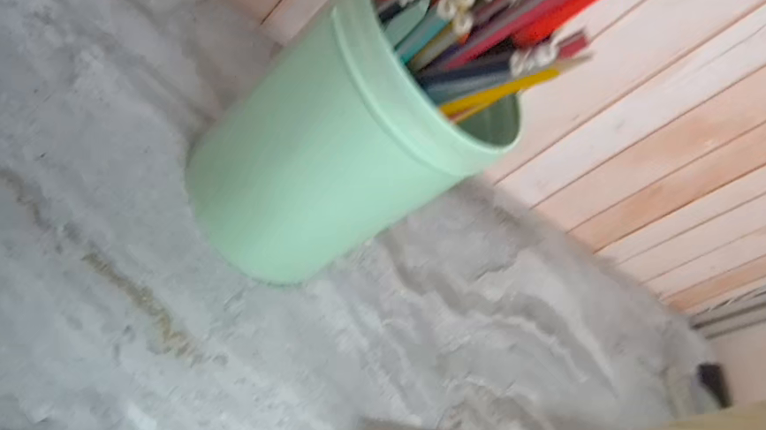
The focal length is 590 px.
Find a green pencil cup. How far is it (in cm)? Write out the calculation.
Location: (336, 148)
Opposite edges: (284, 50), (395, 221)
Apparent size = sqrt((395 - 284)^2 + (221 - 50)^2) = 204 px
Physical size ≈ 9.1 cm
Depth = focal length * physical size / apparent size = 590 * 9.1 / 204 = 26.3 cm
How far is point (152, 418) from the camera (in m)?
0.266
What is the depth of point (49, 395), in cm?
24.1
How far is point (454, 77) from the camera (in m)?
0.242
